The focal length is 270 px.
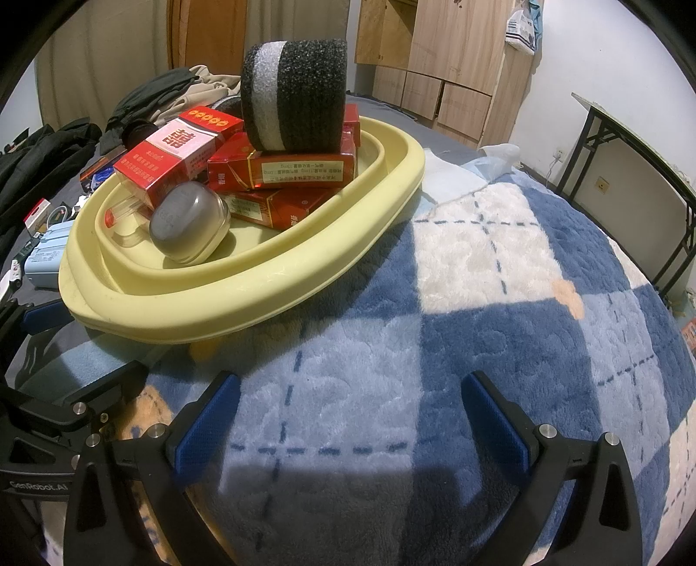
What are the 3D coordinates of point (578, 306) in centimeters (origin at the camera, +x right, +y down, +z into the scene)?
(19.1, 0.2, 16.2)

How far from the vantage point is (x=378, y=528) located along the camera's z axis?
0.097 m

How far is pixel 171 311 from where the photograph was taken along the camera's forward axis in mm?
96

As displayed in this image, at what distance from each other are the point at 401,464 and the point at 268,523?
7.5cm

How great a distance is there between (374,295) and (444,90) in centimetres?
186.6

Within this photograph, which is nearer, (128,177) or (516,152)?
(128,177)

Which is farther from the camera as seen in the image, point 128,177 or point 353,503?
point 128,177

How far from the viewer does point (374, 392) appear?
0.138 metres

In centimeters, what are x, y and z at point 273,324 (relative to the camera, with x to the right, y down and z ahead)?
(-4.3, 1.2, 15.9)

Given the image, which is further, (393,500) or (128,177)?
(128,177)

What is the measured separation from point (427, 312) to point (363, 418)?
0.076 meters

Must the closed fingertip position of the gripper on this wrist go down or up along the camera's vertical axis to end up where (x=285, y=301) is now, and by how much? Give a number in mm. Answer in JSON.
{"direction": "up", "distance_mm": 38}

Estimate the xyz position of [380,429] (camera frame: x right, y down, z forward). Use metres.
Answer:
(0.018, 0.064, 0.127)

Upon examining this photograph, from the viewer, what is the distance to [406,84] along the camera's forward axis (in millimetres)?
1433

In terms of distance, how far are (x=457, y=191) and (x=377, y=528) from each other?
26.7 centimetres

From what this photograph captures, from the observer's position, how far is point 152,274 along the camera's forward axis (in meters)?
0.138

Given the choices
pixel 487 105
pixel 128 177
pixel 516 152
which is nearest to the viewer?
pixel 128 177

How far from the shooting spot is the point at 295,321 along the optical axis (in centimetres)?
16.1

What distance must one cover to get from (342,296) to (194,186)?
0.126 metres

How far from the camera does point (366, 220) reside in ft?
0.439

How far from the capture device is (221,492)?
10.8 centimetres

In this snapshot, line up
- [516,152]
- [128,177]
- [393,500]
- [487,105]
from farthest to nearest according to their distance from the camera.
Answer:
[487,105]
[516,152]
[128,177]
[393,500]

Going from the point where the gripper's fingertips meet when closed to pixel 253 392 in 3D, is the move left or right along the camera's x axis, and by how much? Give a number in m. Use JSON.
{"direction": "left", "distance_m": 0.051}

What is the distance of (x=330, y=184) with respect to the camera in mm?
165

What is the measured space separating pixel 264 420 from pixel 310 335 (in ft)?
0.182

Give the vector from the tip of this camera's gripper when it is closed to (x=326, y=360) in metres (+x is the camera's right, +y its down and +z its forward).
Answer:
(-0.012, -0.006, 0.018)

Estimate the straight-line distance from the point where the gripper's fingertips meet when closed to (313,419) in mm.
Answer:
29
